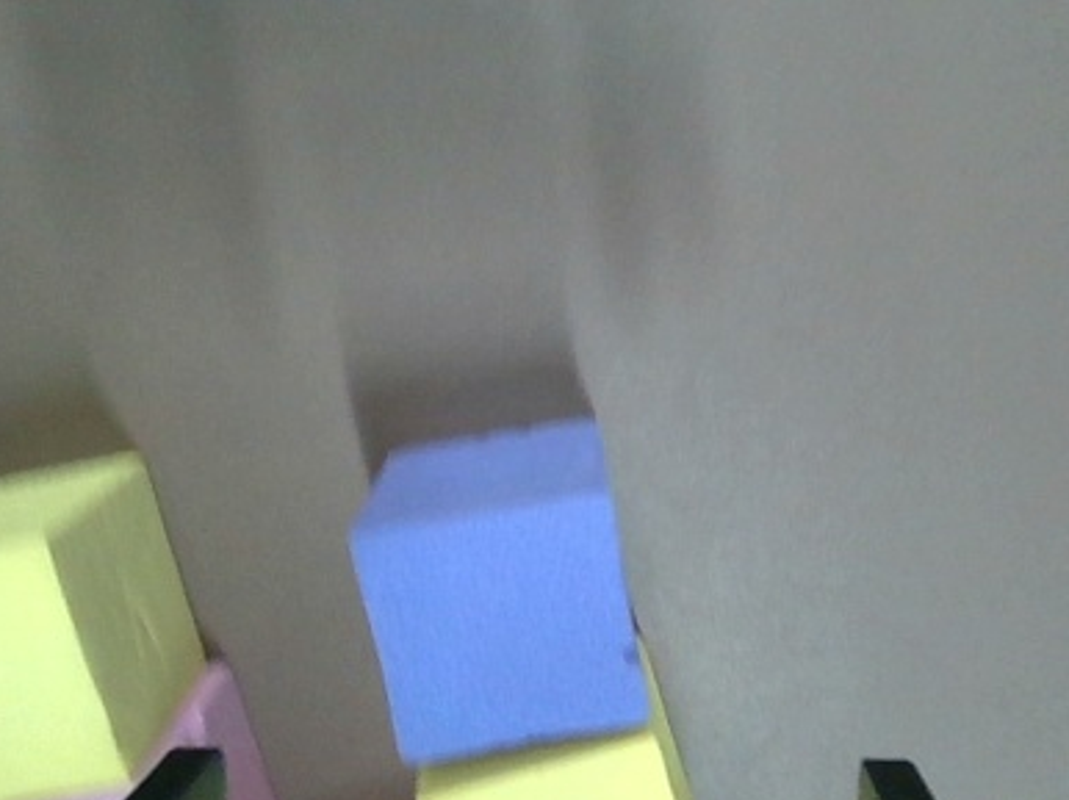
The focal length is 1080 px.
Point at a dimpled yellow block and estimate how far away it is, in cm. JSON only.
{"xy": [4, 643], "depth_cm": 23.9}
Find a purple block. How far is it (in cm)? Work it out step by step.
Position in the image: (483, 535)
Endpoints: (370, 615), (621, 570)
Span in pixels = √((621 - 370)² + (615 - 570)²) = 255 px
True span ≈ 5.6 cm
Depth = focal length · true span / span in pixels = 1080 · 5.6 / 255 = 23.7 cm
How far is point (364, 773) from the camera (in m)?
0.32
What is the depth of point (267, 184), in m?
0.28
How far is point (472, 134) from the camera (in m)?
0.28
